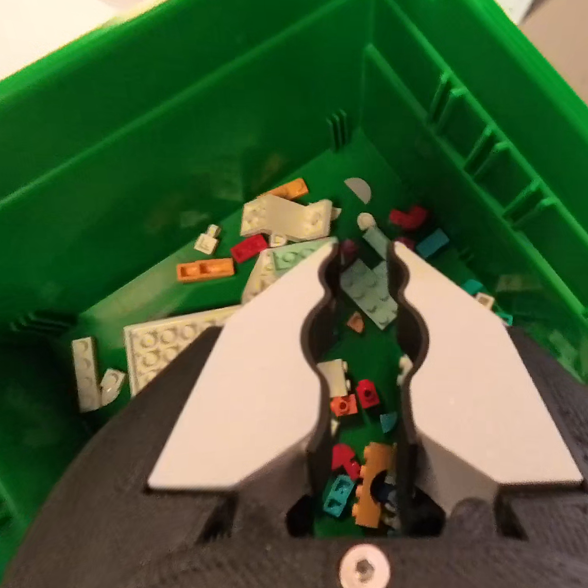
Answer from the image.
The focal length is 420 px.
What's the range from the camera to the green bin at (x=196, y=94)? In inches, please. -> 5.5in.
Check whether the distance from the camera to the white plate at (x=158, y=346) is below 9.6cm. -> No.
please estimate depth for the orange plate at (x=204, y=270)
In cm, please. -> 20.3cm.
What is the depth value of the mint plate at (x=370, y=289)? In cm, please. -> 19.1cm.
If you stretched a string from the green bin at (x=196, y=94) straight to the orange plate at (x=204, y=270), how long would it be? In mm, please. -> 83mm.
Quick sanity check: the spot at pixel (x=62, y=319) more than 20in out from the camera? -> No.
